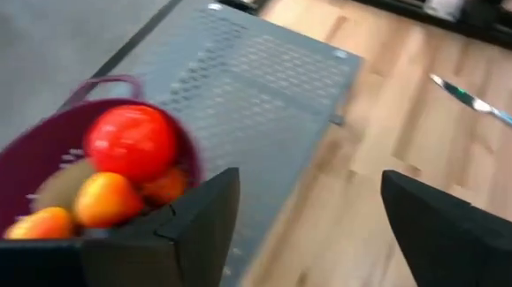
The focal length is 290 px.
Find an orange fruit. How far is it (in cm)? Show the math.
Pixel: (109, 202)
Endpoints: (92, 175), (117, 224)
Size in pixels = √((117 - 92)² + (224 - 175)²) = 55 px
Real size ≈ 3.2 cm
Depth = focal length · real size / size in pixels = 290 · 3.2 / 55 = 16.9 cm
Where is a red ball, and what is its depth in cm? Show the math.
Pixel: (130, 142)
Endpoints: (122, 174), (144, 106)
Size in pixels = √((144 - 122)² + (174 - 106)²) = 71 px
Real size ≈ 4.8 cm
Depth = focal length · real size / size in pixels = 290 · 4.8 / 71 = 19.6 cm
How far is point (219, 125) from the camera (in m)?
0.28
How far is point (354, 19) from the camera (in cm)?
52.9
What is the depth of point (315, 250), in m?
0.35
